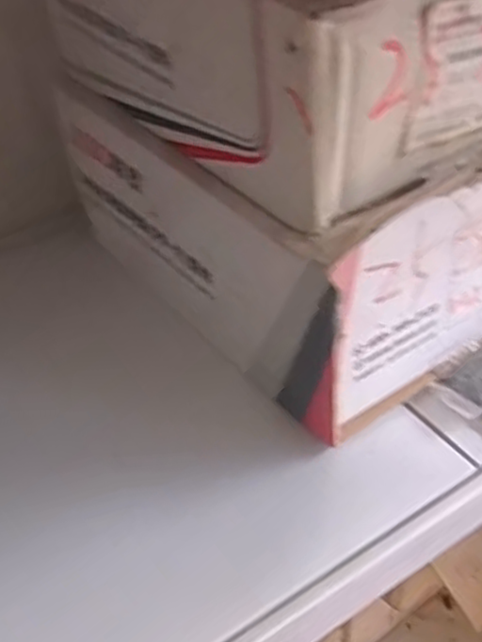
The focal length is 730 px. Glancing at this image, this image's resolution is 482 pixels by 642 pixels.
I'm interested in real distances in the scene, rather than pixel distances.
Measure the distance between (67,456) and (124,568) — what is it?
11.0 centimetres

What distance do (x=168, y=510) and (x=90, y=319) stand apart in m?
0.18

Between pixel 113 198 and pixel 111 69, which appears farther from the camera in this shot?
pixel 113 198

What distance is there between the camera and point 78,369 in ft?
2.08

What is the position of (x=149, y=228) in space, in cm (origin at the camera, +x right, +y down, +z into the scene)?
(-5.8, -5.8, 48.4)

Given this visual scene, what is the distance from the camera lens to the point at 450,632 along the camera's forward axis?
0.80 m

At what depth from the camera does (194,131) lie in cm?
39.6

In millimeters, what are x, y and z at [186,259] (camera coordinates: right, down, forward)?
(-32, -36, 455)

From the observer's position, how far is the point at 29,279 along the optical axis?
61.1cm

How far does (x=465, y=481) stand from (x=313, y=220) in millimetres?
180

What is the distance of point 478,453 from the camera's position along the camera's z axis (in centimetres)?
40.8

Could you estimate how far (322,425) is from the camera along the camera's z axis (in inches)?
15.77

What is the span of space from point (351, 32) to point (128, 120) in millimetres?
192

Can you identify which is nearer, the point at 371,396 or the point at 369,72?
the point at 369,72

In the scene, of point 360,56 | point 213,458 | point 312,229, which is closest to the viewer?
point 360,56

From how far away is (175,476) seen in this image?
63.9 centimetres

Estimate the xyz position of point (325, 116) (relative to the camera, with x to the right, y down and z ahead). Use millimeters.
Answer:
(36, -84, 314)

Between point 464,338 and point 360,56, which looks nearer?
point 360,56

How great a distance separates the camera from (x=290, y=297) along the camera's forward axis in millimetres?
369

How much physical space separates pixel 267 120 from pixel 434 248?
4.58 inches

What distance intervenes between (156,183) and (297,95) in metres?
0.16

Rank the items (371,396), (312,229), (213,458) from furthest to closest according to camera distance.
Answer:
(213,458) > (371,396) > (312,229)

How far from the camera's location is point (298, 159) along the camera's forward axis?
32.9 centimetres
